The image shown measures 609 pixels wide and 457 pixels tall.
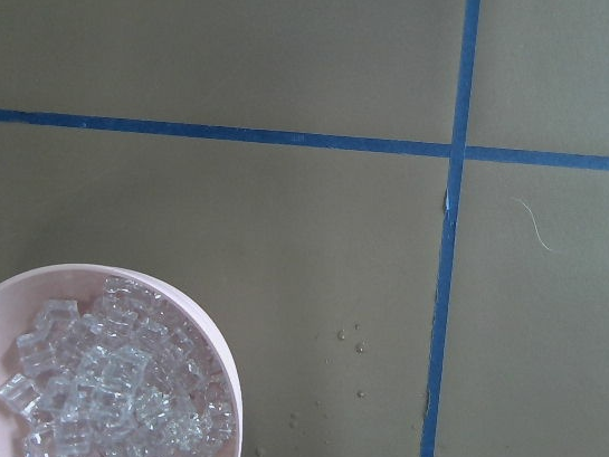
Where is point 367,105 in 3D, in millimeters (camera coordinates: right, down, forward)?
(48, -94, 391)

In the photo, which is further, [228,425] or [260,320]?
[260,320]

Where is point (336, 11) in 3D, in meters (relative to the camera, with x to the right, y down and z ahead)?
(0.025, -0.165, 0.387)

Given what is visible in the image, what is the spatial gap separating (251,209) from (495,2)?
24.1 cm

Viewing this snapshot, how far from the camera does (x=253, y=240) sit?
0.407 metres

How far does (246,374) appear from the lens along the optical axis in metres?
0.415

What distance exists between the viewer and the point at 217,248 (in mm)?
410

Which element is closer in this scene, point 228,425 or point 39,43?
point 228,425

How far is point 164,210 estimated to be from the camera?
0.411 meters

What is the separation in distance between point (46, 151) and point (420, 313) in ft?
1.056

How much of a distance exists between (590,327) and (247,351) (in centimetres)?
26.5

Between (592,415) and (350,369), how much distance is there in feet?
0.618

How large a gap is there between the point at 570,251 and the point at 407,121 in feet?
0.519

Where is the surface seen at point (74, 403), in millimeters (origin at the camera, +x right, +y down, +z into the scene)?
(-165, 126, 380)

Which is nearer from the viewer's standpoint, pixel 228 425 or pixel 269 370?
pixel 228 425

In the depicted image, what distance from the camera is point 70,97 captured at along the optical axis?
1.345 feet

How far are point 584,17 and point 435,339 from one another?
26.6 cm

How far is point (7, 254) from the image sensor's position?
0.425 m

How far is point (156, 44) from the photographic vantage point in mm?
401

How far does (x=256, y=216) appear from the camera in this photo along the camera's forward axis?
405 mm

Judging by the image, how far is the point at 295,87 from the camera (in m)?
0.394
